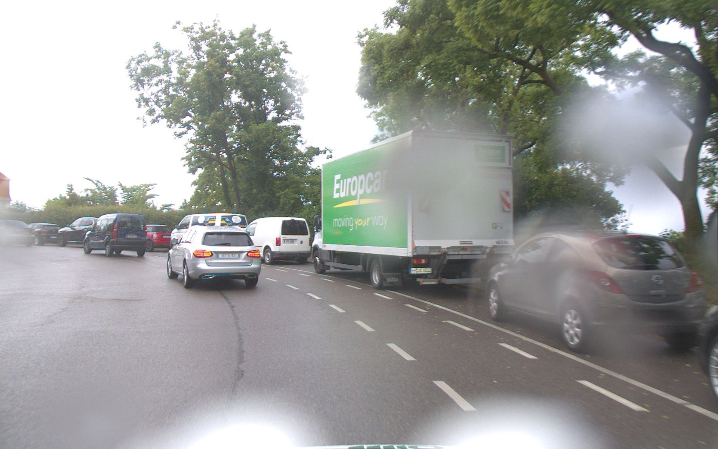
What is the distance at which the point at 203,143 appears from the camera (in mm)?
34077

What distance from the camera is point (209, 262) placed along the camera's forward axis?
44.7 ft

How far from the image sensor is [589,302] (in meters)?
7.42

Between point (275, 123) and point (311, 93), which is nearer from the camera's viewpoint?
point (275, 123)

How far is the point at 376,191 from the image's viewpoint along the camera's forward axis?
1453cm

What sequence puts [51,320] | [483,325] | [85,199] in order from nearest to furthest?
[483,325]
[51,320]
[85,199]

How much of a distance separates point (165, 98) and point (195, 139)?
4005mm

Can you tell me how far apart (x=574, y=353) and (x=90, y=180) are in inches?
1903

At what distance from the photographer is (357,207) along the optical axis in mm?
15661

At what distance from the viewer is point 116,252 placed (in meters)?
26.0

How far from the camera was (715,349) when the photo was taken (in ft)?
17.7

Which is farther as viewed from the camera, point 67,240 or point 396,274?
point 67,240

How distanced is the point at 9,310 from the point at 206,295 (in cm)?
373

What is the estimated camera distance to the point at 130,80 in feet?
119

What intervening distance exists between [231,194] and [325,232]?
80.4 feet

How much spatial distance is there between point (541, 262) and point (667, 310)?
1883mm

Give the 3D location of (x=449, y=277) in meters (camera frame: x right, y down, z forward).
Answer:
(1.89, 1.21, 13.49)

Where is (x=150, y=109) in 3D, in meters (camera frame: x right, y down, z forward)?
(-13.32, -6.57, 37.43)

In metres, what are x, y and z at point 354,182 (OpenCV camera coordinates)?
(-0.28, -0.96, 15.89)

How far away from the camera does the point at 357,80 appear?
55.4ft

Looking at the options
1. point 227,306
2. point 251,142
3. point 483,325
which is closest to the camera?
point 483,325

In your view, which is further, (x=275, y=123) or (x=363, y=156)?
(x=275, y=123)

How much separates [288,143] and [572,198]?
19.3m
